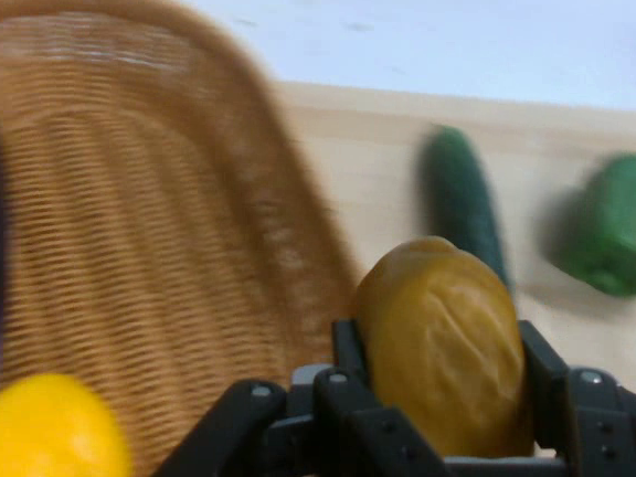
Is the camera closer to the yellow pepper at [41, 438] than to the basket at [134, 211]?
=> Yes.
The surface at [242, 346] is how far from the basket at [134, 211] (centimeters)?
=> approx 10.8 cm
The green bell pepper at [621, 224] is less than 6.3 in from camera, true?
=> No.
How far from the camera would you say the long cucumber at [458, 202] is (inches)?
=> 16.4 in.
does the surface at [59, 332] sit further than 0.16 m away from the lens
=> Yes.
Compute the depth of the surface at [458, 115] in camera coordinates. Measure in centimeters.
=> The surface at [458, 115] sits about 46.9 cm away.
